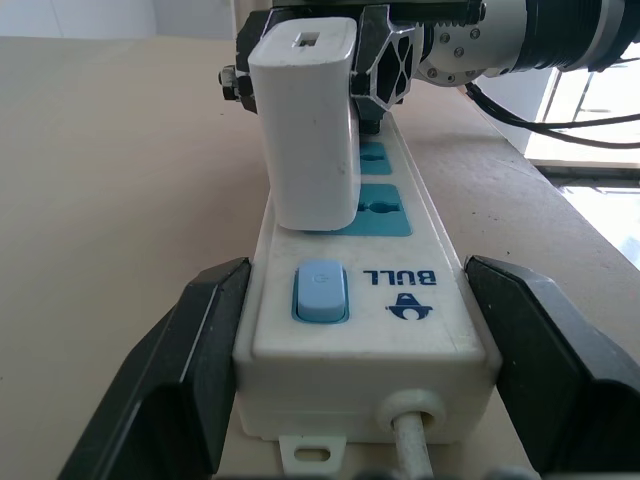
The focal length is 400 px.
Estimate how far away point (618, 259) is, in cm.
16.8
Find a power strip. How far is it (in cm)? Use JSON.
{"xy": [323, 385], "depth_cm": 8.6}
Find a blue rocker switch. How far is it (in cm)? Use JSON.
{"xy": [321, 300], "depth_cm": 9.1}
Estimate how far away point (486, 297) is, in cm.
9.3
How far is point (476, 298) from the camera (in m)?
0.097
